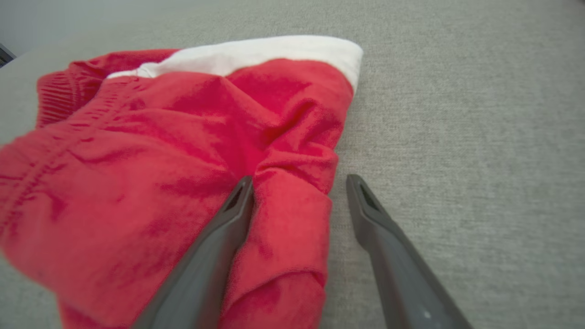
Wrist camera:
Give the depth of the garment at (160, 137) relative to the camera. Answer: approximately 3.8 inches
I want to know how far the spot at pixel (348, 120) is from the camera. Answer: approximately 4.8 inches
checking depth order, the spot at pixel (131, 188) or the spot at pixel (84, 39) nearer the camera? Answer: the spot at pixel (131, 188)
